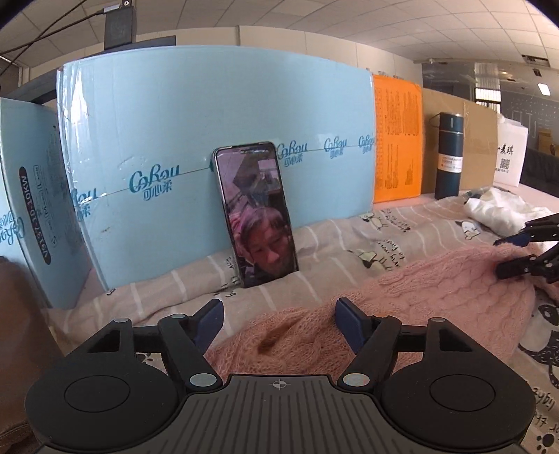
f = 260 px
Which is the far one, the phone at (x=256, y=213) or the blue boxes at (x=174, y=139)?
the phone
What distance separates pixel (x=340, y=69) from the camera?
around 337 millimetres
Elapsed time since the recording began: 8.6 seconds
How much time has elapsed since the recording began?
The elapsed time since the recording began is 8.6 seconds.
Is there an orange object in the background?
Yes, there is.
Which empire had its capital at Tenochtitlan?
The Aztec Empire
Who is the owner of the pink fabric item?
The photo does not show who owns the pink fabric item.
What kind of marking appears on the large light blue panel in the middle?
Blue handwritten-style lettering
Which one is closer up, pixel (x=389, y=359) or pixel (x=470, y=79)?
pixel (x=389, y=359)
